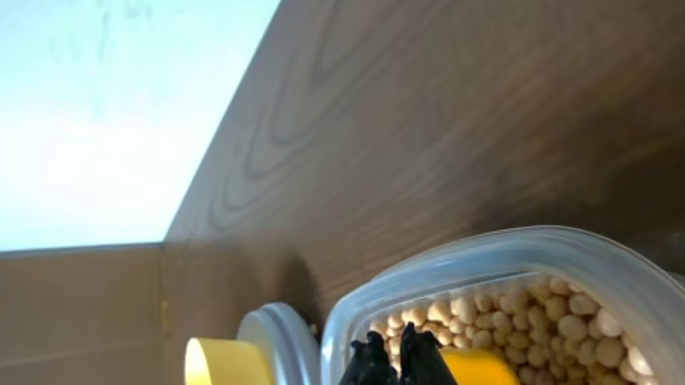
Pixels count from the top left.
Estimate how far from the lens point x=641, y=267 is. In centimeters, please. Around 9 centimeters.
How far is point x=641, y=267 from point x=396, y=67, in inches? Around 9 inches.
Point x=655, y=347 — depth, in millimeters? Around 84 millimeters.
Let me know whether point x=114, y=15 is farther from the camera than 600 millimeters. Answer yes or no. No.
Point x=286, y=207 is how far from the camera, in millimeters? Around 452 millimeters.
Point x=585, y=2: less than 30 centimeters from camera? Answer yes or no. Yes.
